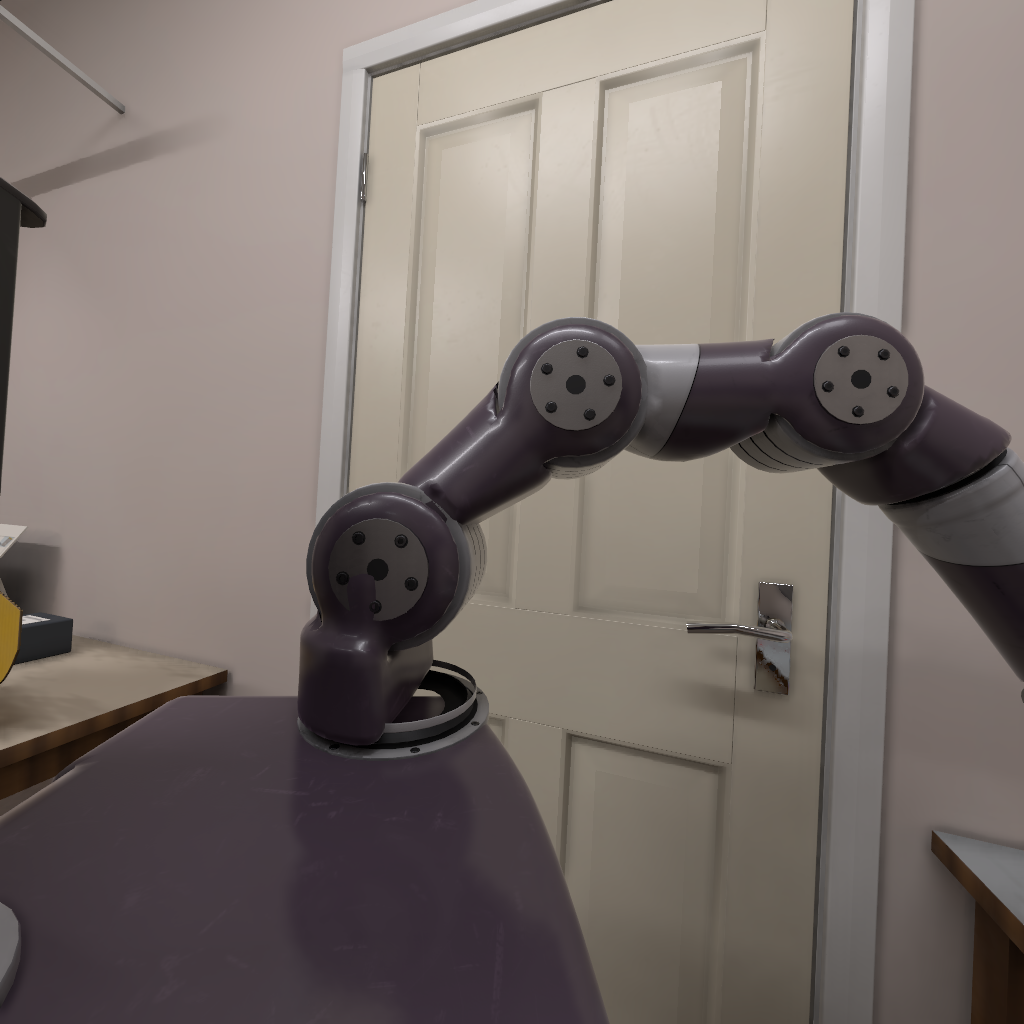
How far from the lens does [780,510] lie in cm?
55.4

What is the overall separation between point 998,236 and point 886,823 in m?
0.74

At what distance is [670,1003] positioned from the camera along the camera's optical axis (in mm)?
581

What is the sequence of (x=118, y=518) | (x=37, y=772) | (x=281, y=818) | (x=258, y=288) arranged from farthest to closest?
1. (x=118, y=518)
2. (x=258, y=288)
3. (x=37, y=772)
4. (x=281, y=818)

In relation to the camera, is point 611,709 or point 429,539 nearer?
point 429,539

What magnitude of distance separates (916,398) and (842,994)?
0.75 m

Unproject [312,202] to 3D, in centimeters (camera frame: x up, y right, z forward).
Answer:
(62.9, -40.5, 81.5)

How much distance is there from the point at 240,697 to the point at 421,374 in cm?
59.5

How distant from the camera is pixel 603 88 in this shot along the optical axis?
654mm

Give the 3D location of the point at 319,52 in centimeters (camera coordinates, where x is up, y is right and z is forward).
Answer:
(94.0, -39.4, 82.0)

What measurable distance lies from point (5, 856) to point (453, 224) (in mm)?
870

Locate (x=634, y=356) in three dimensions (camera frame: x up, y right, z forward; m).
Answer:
(0.095, 0.075, 0.245)

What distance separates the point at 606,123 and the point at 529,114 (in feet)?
0.46

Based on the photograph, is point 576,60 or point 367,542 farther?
point 576,60

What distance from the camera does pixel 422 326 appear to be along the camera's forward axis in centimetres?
74.3

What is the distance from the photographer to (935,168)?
0.51 m

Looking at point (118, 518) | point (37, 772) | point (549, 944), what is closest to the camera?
point (549, 944)

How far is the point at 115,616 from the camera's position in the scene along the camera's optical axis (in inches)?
37.77

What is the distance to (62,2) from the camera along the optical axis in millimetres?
1096

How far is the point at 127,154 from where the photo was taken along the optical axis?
0.99 m

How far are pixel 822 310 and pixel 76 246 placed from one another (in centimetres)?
169.1

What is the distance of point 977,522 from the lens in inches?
9.49

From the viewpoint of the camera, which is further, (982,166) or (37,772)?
(37,772)
